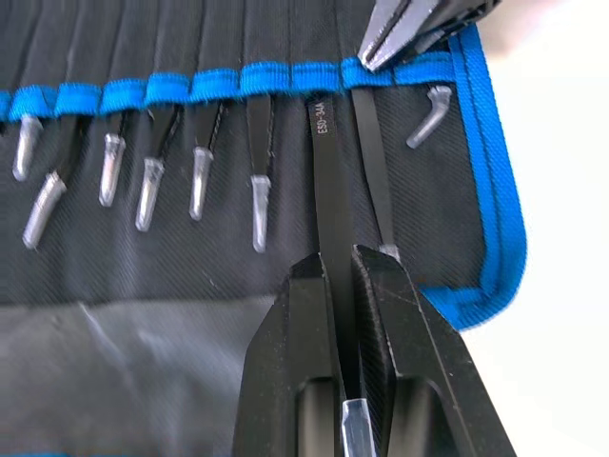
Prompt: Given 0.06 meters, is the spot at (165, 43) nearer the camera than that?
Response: no

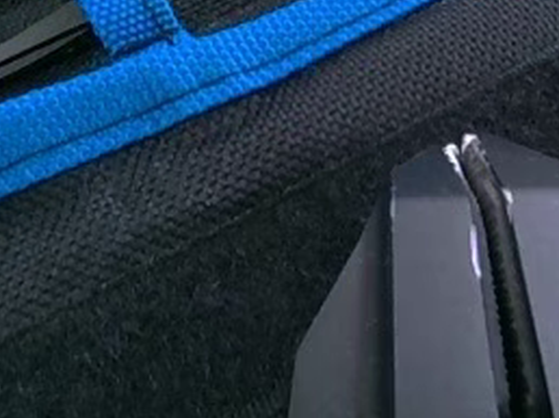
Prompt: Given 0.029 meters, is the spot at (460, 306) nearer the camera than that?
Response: no

